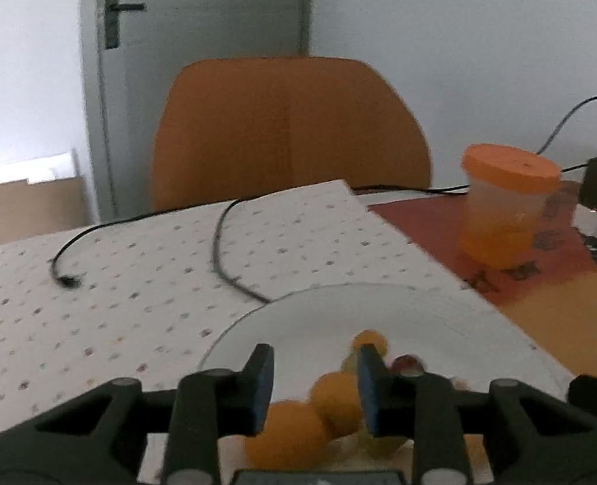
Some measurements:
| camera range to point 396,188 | 23 inches |
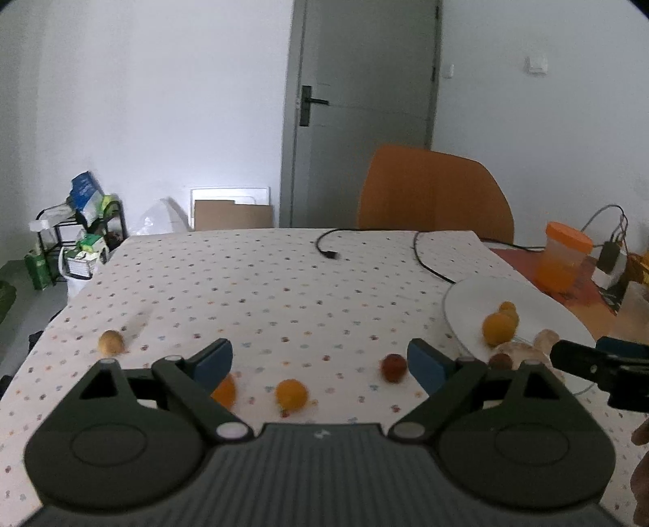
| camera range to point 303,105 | 57 inches |
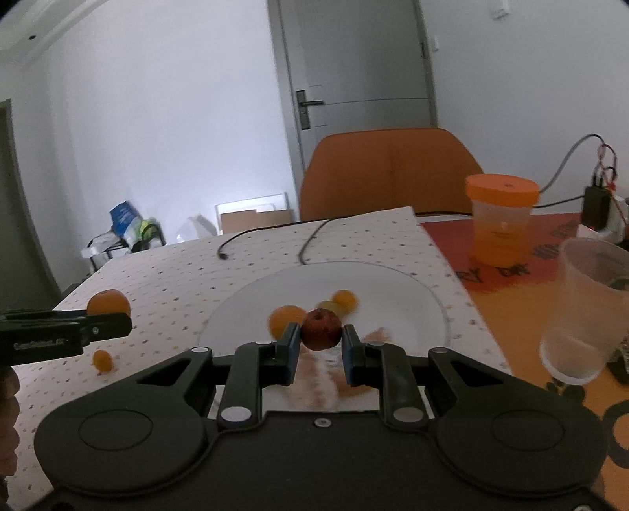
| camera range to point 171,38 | 49 inches |
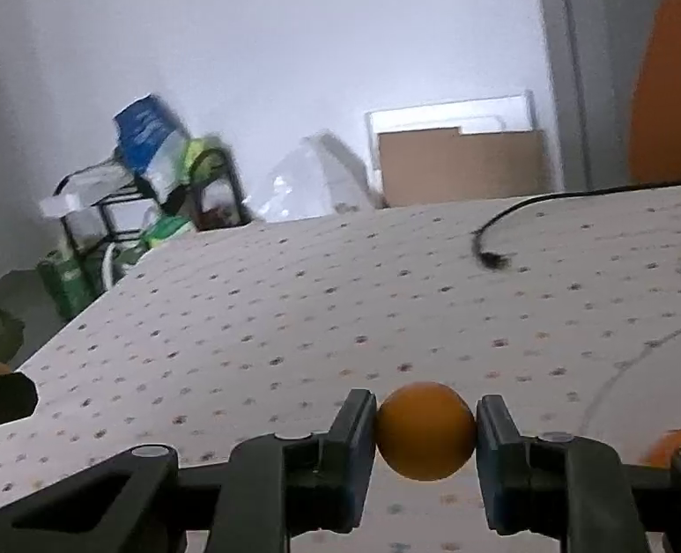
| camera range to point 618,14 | 56 inches |
